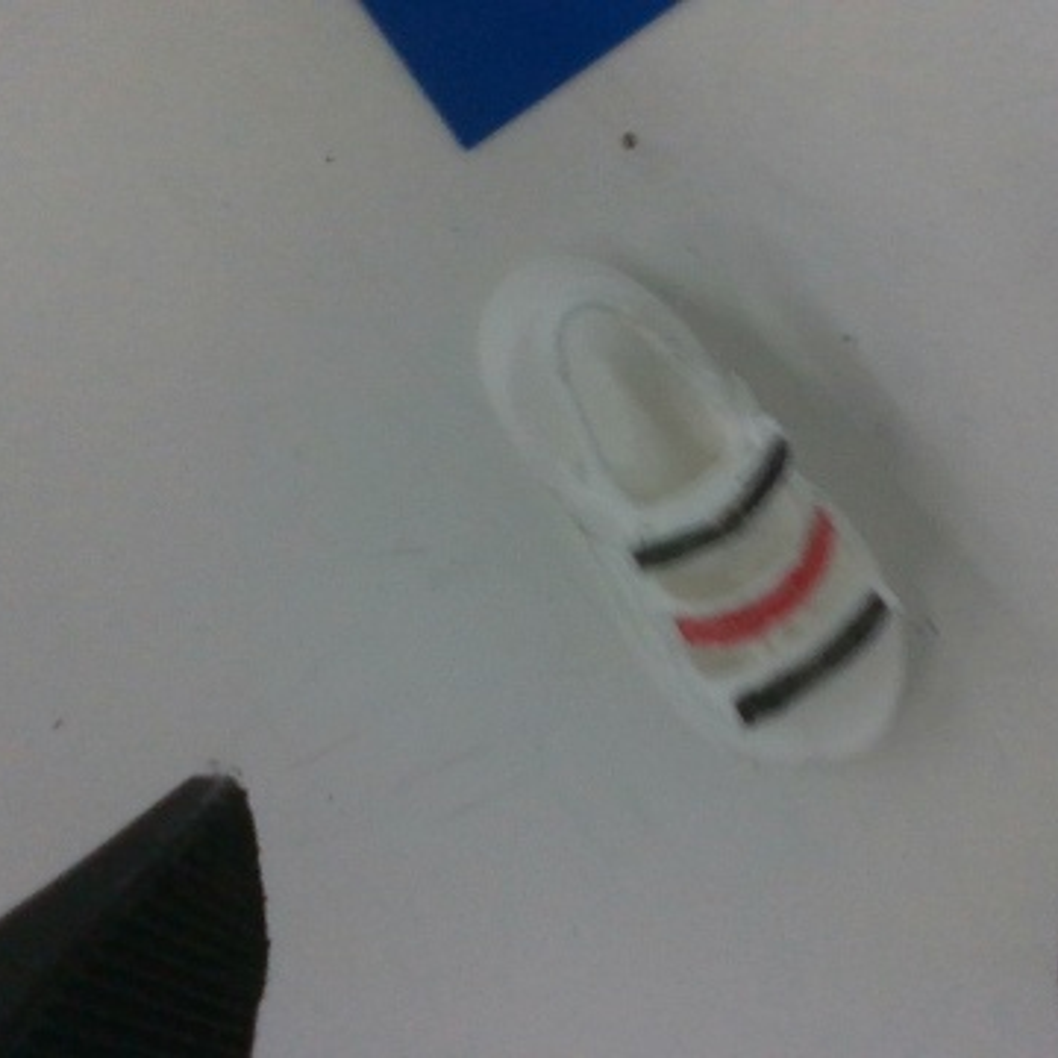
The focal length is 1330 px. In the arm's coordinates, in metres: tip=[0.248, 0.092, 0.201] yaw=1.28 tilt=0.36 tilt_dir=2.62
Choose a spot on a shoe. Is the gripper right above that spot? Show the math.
Shoe: pixel (697, 548)
Where the gripper would land: (553, 657)
Gap right in the picture ~ 0.028 m
Gap up in the picture ~ 0.027 m
Picture right, in the arm's axes = (cos(yaw), sin(yaw)) = (cos(1.28), sin(1.28)) = (0.287, 0.958)
Picture up, in the arm's axes = (-sin(yaw), cos(yaw)) = (-0.958, 0.287)
Move = gap right * picture right + gap up * picture up = 0.028 * (0.287, 0.958) + 0.027 * (-0.958, 0.287) = (-0.018, 0.035) m
New position = tip + move = (0.248, 0.092) + (-0.018, 0.035) = (0.230, 0.127) m
Distance to move = sqrt((-0.018)**2 + 0.035**2) = 0.039 m
Lined up (within 0.02 m)? 0.039 >= 0.02, so no
